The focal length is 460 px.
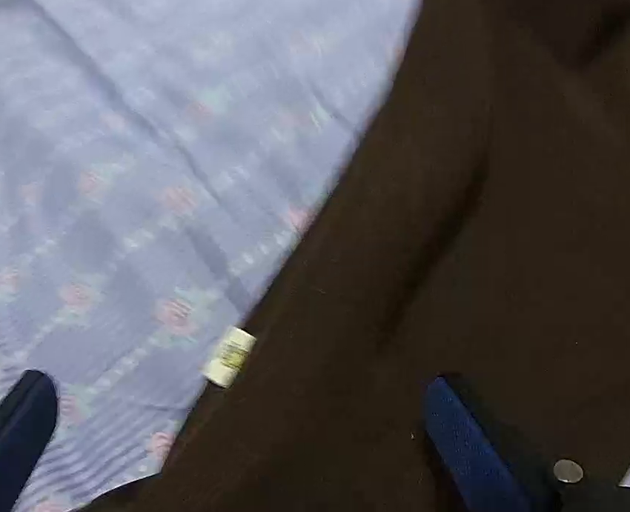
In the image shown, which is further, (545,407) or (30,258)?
(30,258)

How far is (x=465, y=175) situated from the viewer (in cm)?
19.0

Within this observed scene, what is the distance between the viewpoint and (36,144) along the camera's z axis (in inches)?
11.87

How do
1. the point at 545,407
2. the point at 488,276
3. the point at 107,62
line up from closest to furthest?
the point at 545,407, the point at 488,276, the point at 107,62

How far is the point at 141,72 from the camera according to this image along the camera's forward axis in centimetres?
30.9

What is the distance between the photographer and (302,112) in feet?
0.87

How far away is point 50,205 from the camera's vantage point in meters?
0.27

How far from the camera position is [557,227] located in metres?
0.18

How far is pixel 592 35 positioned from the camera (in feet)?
0.73

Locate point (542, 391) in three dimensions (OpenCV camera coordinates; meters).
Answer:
(0.086, 0.050, 0.151)

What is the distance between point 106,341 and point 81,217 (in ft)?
0.29

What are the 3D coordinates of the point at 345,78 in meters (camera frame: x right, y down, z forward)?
(0.022, -0.109, 0.270)

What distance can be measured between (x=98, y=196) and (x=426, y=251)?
204 mm

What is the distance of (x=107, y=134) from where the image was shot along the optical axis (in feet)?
0.94

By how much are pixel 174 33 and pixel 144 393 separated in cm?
27.4

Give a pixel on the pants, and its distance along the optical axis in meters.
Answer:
[505,263], 0.177 meters

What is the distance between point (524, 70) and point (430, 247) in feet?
0.43

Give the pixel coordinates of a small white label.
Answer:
(231, 356)

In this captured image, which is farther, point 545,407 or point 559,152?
point 559,152
